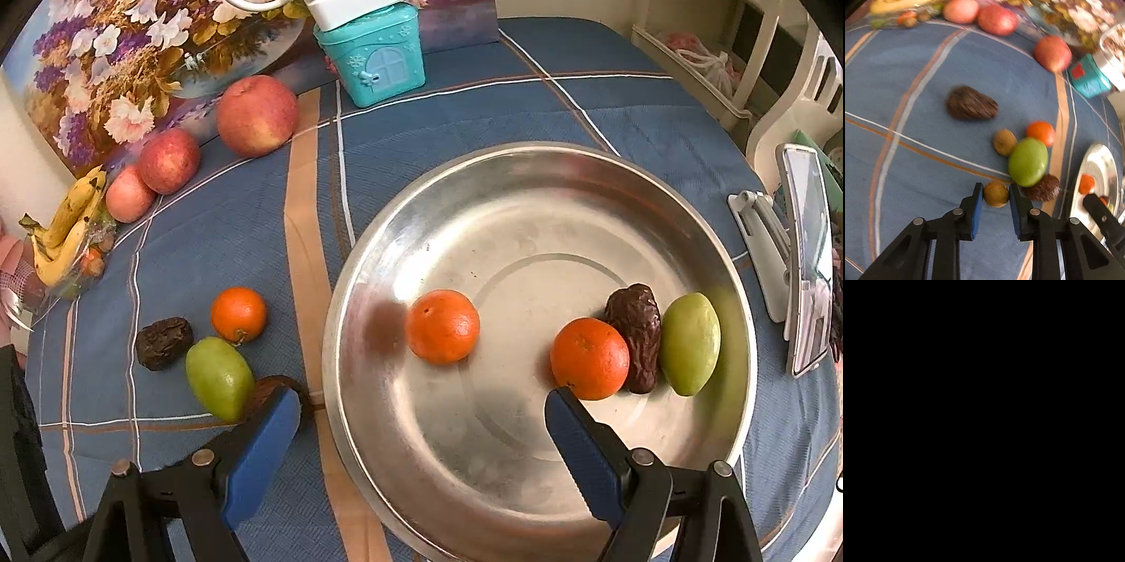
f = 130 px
Q: depth from camera for the small brown kiwi seen at x=996, y=194
Use inches.
A: 4.0 inches
Q: Work out how far the surface at x=1021, y=98 is from the small brown kiwi seen at x=996, y=194. Use inches.
A: 5.1 inches
Q: Determine the distance from the surface at x=906, y=170 to the green fruit seen at x=1028, y=161. Use inches.
A: 4.7 inches
Q: What's the depth of the green fruit seen at x=1028, y=161 in this frame? Use inches.
A: 4.6 inches
